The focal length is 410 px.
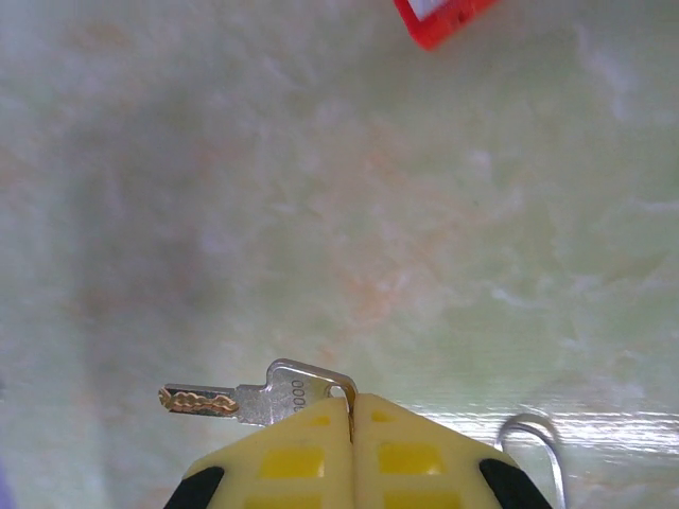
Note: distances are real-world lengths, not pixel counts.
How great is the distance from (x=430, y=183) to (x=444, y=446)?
5.78 inches

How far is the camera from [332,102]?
212 mm

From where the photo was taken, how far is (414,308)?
0.213 m

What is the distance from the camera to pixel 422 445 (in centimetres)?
7.0

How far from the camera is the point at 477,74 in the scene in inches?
6.99

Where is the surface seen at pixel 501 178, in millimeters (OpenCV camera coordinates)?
(70, -34, 182)

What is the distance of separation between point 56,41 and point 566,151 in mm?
356

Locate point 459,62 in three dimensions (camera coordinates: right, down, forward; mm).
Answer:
(51, -85, 180)

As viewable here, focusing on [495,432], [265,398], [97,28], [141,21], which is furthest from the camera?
[97,28]

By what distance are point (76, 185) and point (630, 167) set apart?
369 mm

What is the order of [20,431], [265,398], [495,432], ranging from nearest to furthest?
[265,398]
[495,432]
[20,431]

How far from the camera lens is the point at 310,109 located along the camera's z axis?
8.62 inches

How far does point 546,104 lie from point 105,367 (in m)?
0.388

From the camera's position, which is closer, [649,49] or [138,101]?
[649,49]

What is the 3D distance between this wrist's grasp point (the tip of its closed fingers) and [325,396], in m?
0.015

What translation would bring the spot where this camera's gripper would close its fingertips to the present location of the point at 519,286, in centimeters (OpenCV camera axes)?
(7.9, -2.2, 9.4)

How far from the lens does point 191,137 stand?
0.859 feet

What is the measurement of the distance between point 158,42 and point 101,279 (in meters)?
0.193

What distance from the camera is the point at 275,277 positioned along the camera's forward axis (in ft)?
0.828

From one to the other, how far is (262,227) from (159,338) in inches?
5.58

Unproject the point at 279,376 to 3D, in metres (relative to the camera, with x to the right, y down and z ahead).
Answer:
(-0.017, 0.033, 0.112)

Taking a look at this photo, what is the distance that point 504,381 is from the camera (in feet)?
0.652

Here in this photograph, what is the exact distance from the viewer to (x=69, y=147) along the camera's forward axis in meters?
0.325

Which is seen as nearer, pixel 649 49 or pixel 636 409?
pixel 649 49

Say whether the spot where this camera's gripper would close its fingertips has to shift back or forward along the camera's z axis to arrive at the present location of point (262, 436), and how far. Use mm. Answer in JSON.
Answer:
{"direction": "back", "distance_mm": 20}

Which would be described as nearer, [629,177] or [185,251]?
[629,177]

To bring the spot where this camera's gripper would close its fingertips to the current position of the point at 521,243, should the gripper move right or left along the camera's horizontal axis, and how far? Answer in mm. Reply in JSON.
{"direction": "right", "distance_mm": 78}
